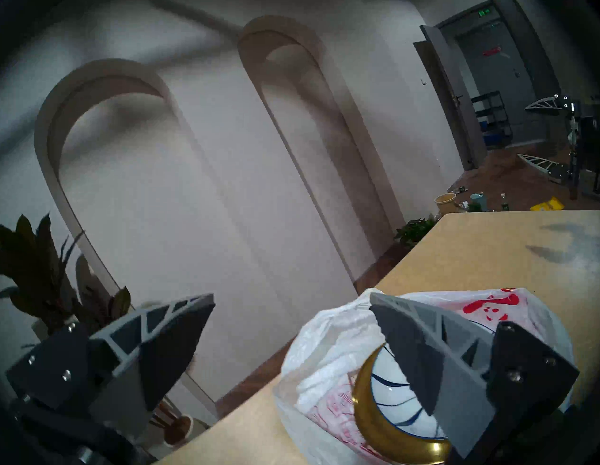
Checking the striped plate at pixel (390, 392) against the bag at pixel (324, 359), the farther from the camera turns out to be the bag.
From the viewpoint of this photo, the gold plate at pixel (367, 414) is 29.4 cm away.
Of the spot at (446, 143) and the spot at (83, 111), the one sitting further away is the spot at (446, 143).
